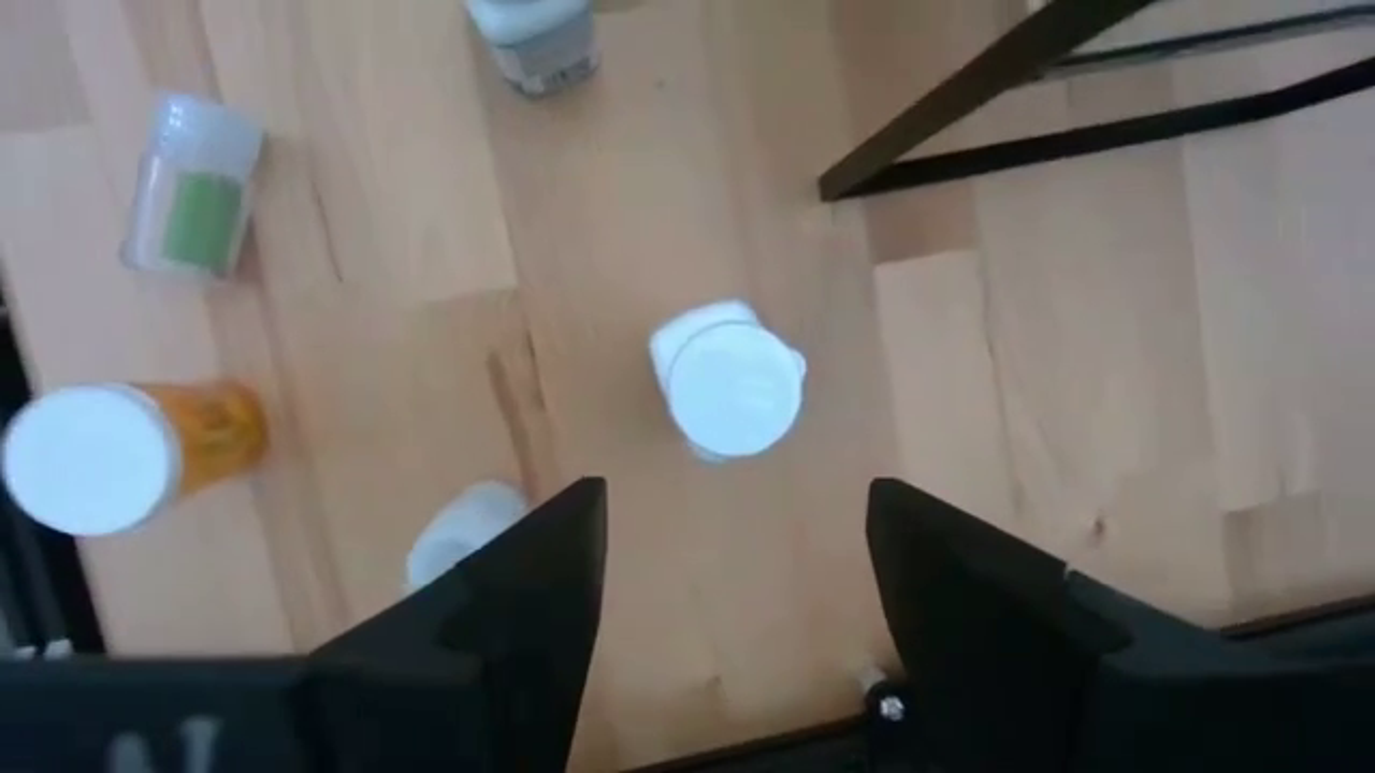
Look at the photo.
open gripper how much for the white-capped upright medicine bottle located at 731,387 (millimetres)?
41 millimetres

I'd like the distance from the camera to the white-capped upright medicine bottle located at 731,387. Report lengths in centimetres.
20.1 centimetres

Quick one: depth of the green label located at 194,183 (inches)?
9.2 inches

